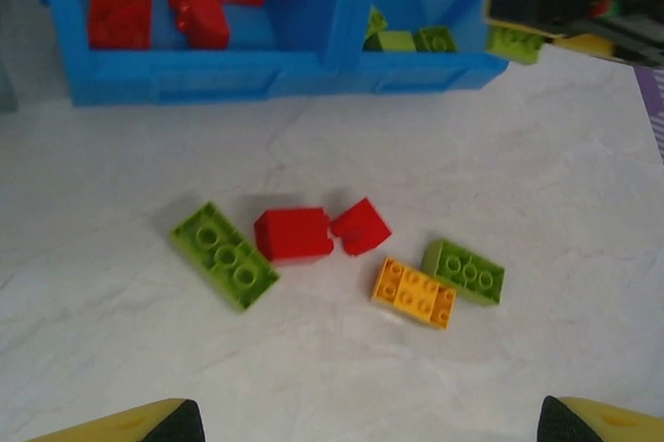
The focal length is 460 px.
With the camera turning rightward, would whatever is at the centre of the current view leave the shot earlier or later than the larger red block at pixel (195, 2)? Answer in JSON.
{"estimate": "later"}
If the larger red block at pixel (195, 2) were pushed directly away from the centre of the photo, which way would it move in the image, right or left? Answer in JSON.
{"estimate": "left"}
